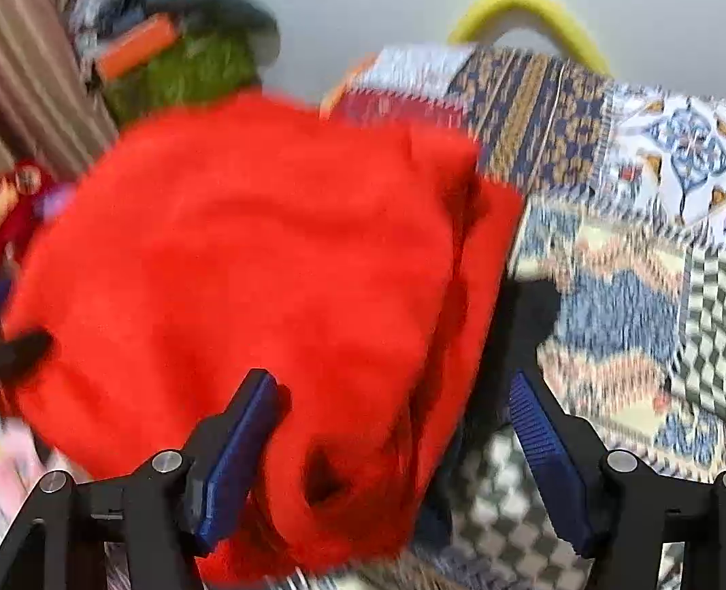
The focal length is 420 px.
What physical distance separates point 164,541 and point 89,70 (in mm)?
1596

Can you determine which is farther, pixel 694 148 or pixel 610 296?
pixel 694 148

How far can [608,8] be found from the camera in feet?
2.506

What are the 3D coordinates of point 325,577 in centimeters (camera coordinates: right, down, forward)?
(-2.4, 16.1, 19.9)

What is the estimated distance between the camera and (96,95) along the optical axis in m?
1.182

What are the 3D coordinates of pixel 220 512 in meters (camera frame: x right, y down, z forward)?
(-0.029, 0.044, 0.073)

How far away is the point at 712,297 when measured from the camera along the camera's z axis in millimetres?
255

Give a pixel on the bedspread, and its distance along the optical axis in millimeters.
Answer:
(709, 265), 276 millimeters

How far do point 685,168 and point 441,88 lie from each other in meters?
0.283

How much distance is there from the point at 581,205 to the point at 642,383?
18.6cm

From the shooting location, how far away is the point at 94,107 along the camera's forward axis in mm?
1239

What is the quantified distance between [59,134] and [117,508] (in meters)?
1.679

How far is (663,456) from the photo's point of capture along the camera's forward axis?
191mm

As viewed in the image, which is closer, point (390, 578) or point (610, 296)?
point (390, 578)

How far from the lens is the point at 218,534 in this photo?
6.9 cm

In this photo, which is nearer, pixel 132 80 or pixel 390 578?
pixel 390 578

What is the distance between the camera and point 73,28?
42.08 inches

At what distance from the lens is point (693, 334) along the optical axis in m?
0.234
